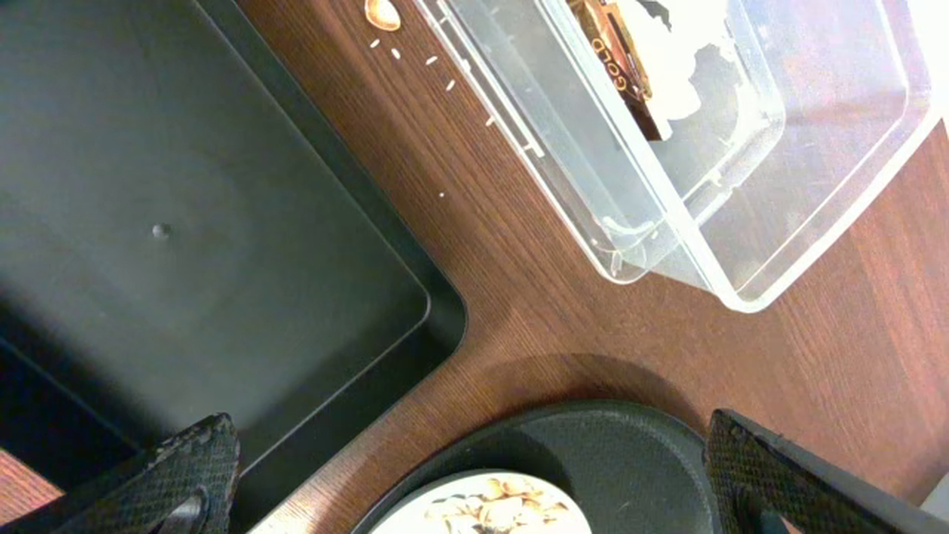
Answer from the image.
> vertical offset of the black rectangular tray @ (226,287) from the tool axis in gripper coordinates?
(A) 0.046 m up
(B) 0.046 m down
B
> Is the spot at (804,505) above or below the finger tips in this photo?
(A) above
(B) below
B
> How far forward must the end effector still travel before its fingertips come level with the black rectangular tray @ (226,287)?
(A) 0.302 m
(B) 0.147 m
B
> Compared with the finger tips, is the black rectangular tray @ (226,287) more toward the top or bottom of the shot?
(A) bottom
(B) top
B
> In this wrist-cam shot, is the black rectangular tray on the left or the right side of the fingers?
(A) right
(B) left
B
